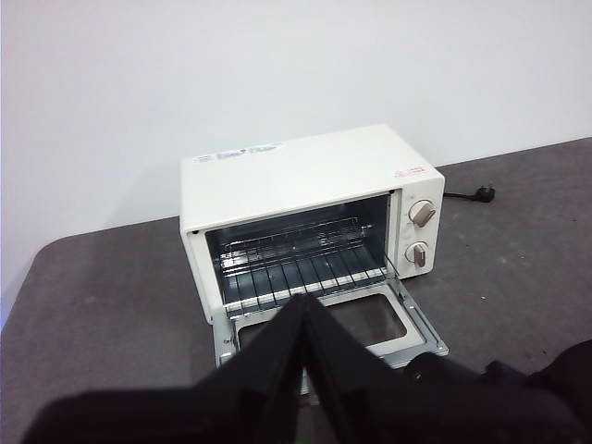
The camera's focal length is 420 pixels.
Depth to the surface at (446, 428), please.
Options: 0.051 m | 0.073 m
0.051 m
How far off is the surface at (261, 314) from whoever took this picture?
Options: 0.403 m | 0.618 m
0.618 m
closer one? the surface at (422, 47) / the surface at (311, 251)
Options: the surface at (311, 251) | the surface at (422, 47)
the surface at (311, 251)
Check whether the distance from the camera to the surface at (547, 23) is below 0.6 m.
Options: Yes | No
No
